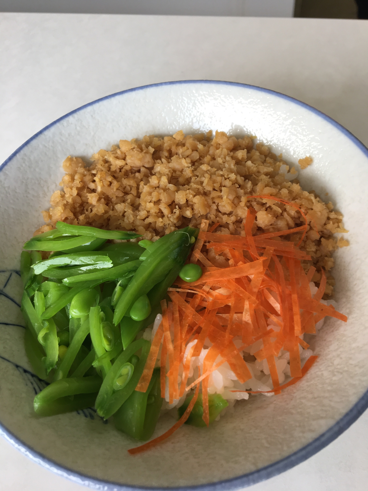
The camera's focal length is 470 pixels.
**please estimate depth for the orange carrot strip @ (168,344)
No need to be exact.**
Around 16 cm.

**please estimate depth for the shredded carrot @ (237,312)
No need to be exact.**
Around 17 cm.

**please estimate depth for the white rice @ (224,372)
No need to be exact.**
Around 16 cm.

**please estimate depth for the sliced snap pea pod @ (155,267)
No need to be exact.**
Around 17 cm.

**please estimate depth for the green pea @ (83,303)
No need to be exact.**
Around 17 cm.

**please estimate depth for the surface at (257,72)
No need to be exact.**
Around 24 cm.

